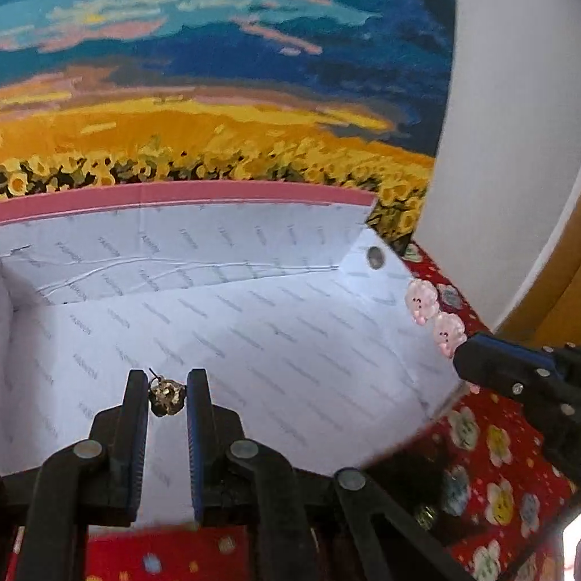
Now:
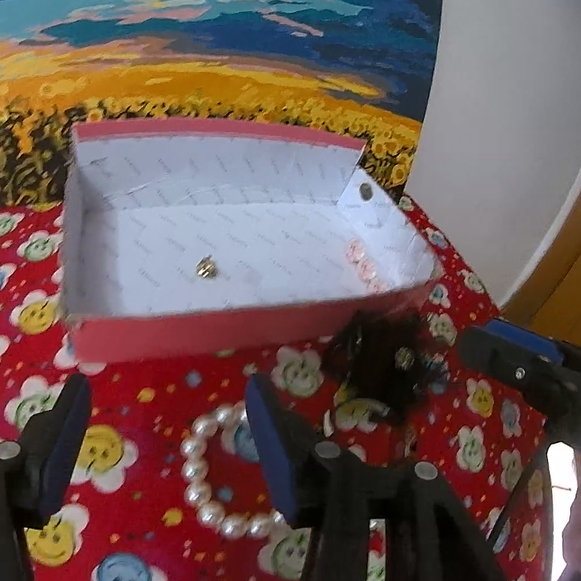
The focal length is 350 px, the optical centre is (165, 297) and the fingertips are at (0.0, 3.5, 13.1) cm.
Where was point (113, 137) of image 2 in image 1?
[37, 218]
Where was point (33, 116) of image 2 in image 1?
out of view
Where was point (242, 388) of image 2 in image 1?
[215, 571]
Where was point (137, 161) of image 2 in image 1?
[73, 245]
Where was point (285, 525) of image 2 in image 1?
out of view
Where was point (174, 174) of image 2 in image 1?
[125, 256]
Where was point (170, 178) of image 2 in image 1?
[121, 261]
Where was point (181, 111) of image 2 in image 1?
[132, 167]
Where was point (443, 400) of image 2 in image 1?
[462, 521]
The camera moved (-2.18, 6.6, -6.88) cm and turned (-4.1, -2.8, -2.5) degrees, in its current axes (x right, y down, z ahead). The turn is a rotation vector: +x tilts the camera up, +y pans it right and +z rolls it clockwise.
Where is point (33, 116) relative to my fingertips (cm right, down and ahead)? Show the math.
Match in image 1: out of view, so can't triangulate
Depth ≈ 26.7 cm
Right of the camera ≈ -11.8 cm
Down from the camera ≈ -16.2 cm
Offset = (right, down, depth) − fingertips = (-11.8, -16.2, 26.7) − (0.0, 3.5, 13.1) = (-11.8, -19.7, 13.6) cm
Between the fingers? no
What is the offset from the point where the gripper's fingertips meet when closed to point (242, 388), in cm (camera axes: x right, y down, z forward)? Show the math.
Match in image 1: (215, 571)
Lens distortion: too large to triangulate
Depth ≈ 20.2 cm
Right of the camera ≈ 4.7 cm
Down from the camera ≈ 5.5 cm
Offset = (right, down, depth) − fingertips = (4.7, 5.5, 20.2) − (0.0, 3.5, 13.1) = (4.7, 2.0, 7.1) cm
Between the fingers? no
